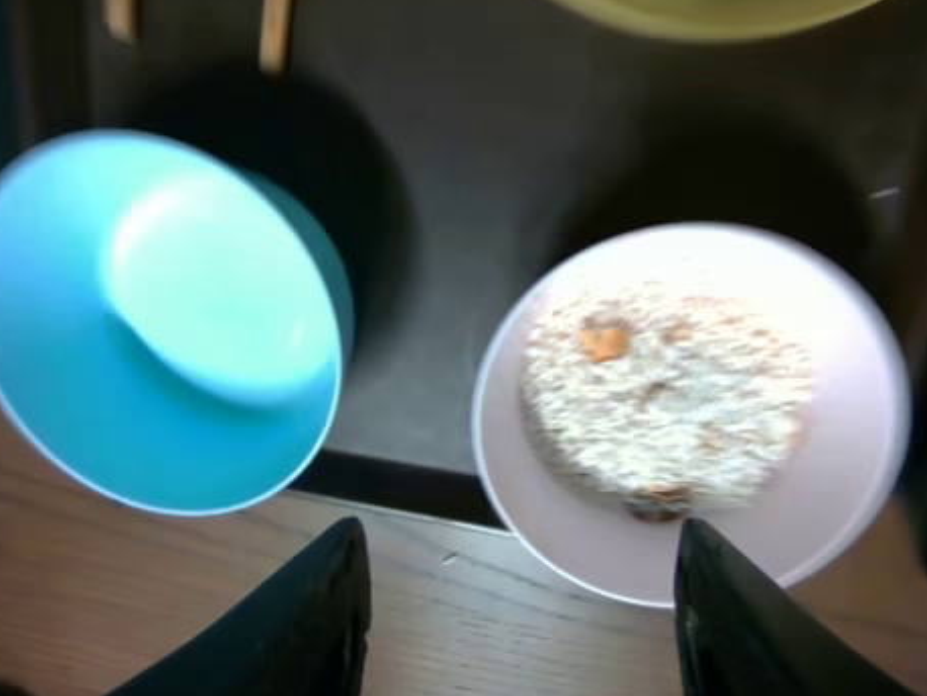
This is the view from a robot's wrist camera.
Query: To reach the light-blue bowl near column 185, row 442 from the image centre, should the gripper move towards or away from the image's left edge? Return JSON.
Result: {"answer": "towards"}
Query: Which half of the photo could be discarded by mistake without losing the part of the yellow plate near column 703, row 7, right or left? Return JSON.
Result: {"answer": "left"}
